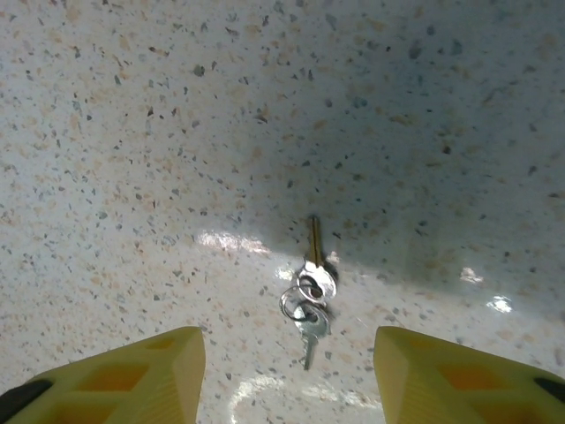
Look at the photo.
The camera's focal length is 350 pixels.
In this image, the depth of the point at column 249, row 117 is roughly 11 cm.
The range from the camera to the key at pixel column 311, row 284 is 12 cm.
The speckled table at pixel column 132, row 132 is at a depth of 12 cm.
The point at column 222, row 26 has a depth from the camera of 10 cm.
